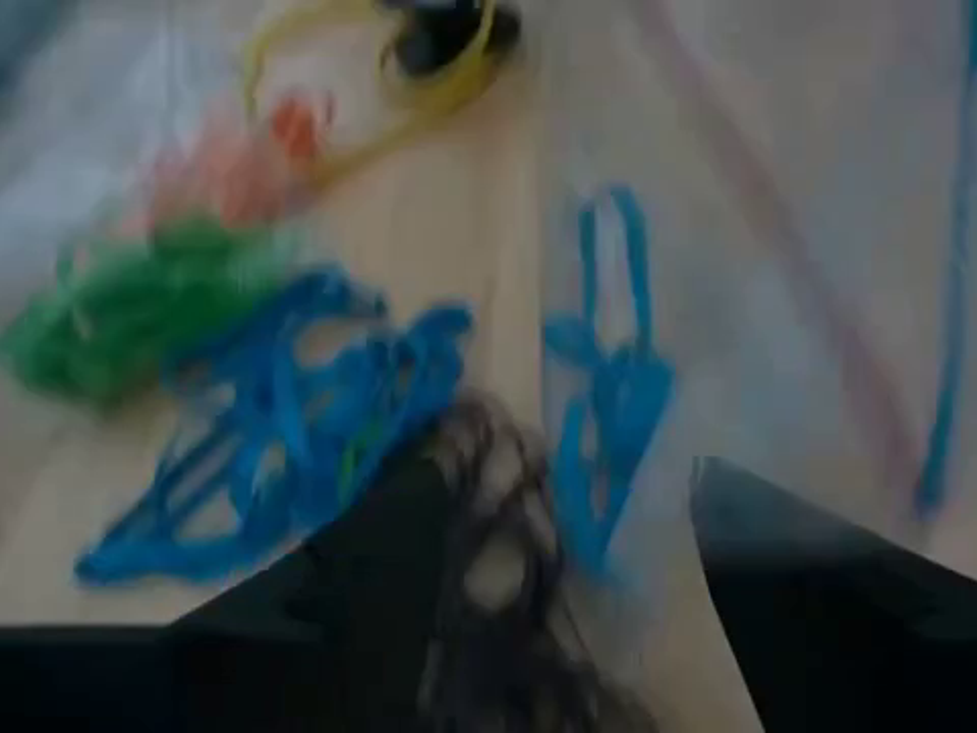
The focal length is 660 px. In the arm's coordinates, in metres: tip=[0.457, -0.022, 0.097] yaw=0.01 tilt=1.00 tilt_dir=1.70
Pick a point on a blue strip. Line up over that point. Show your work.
Blue strip: at (931, 487)
Where the gripper would land: (615, 634)
Gap right in the image ~ 0.092 m
Gap up in the image ~ 0.034 m
Image right, in the arm's axes = (cos(yaw), sin(yaw)) = (cos(0.01), sin(0.01)) = (1.000, 0.010)
Image up, in the arm's axes = (-sin(yaw), cos(yaw)) = (-0.010, 1.000)
Move = gap right * image right + gap up * image up = 0.092 * (1.000, 0.010) + 0.034 * (-0.010, 1.000) = (0.092, 0.035) m
Goal = tip + move = (0.457, -0.022) + (0.092, 0.035) = (0.549, 0.013) m
Length of the move = sqrt(0.092**2 + 0.035**2) = 0.098 m
Lined up to begin with (within 0.02 m)? 0.098 >= 0.02, so no
